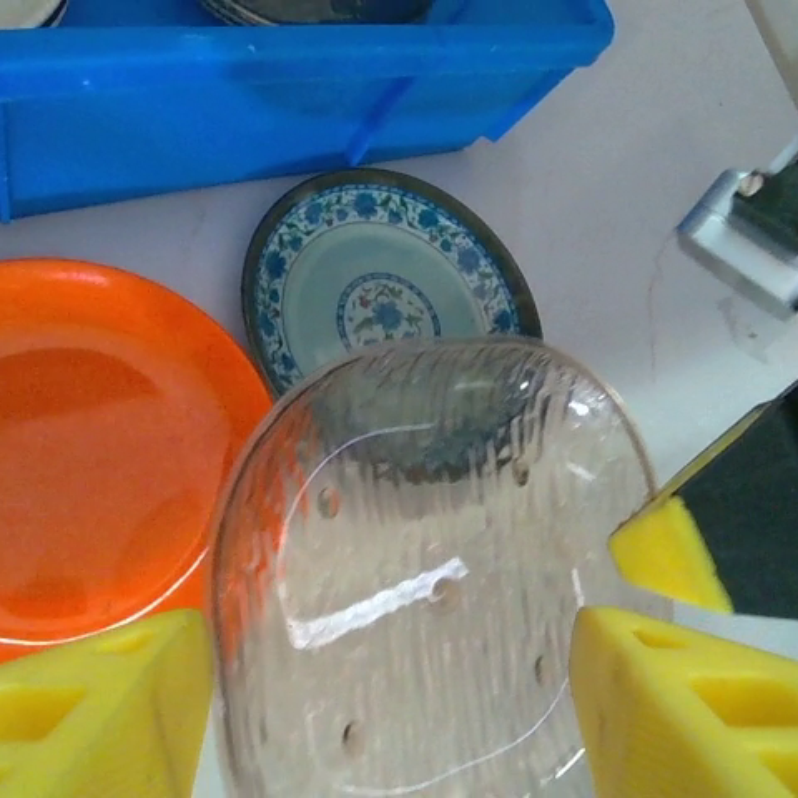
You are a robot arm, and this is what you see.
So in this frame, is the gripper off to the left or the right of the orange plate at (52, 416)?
right
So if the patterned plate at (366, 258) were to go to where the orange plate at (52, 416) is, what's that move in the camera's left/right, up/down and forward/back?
10.8cm to the left, 7.2cm down and 8.1cm back
